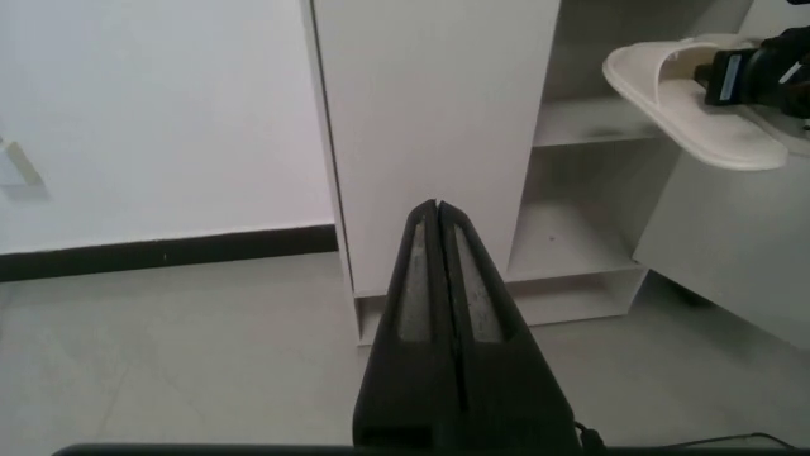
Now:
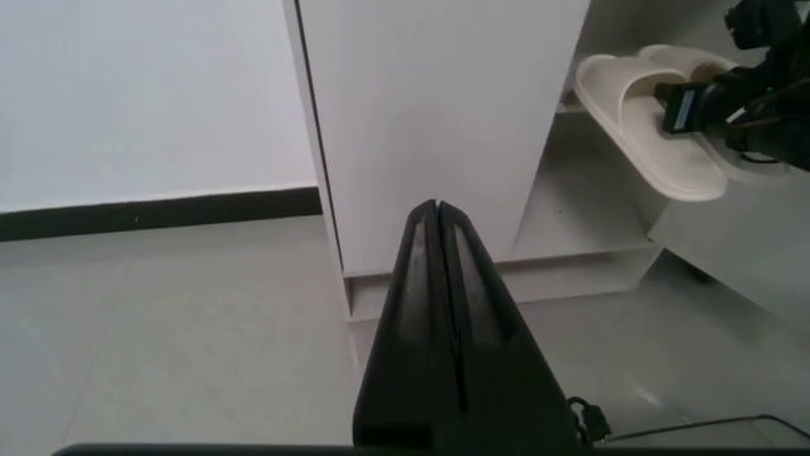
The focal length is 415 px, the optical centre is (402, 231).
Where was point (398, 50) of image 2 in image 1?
[400, 94]
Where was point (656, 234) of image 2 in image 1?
[639, 256]
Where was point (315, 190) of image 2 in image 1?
[330, 226]
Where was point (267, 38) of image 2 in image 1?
[291, 95]
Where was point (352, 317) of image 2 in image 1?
[362, 340]
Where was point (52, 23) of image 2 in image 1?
[115, 87]
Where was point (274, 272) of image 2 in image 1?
[290, 302]
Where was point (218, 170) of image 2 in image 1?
[242, 209]
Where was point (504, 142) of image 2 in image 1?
[492, 170]
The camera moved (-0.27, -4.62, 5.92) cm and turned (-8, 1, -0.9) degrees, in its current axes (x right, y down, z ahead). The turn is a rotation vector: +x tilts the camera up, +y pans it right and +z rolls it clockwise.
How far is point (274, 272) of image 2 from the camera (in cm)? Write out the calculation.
Same point in image 1: (290, 302)
Lens distortion: small
Without the rotation = (290, 302) rotated by (8, -1, 0.9) degrees = (283, 242)
Shift in y = 242 - 272 = -30 px
Pixels from centre = 242 - 231 = 11 px
Depth = (focal length * move down - pixels from centre * move ahead) / shift = (415 * (-4.62) - 11 * 5.92) / (-30) = (-1917.3 - 65.12) / (-30) = -1982.42 / (-30) = 66.1 cm
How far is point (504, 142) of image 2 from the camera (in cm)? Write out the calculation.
Same point in image 1: (492, 170)
Lens distortion: small
Without the rotation = (492, 170) rotated by (8, -1, 0.9) degrees = (489, 111)
Shift in y = 111 - 142 = -31 px
Pixels from centre = 111 - 231 = -120 px
Depth = (focal length * move down - pixels from centre * move ahead) / shift = (415 * (-4.62) - (-120) * 5.92) / (-31) = (-1917.3 - (-710.4)) / (-31) = -1206.9 / (-31) = 38.9 cm
